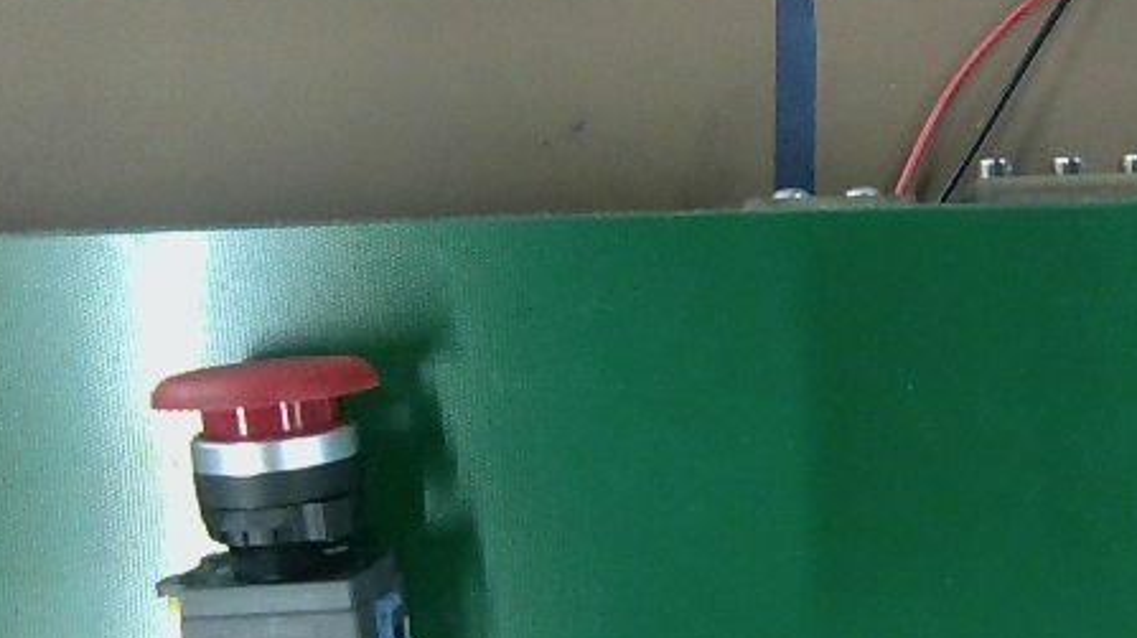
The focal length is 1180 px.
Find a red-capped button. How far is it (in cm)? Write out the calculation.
Location: (275, 397)
Edge pixels: (154, 407), (357, 392)
Size in pixels = sqrt((357 - 154)**2 + (407 - 392)**2) = 204 px
Real size ~ 3.6 cm
Distance from the camera = focal length * real size / size in pixels = 1180 * 3.6 / 204 = 20.8 cm
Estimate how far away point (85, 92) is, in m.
0.302
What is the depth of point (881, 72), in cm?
29.9
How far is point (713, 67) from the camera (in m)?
0.299
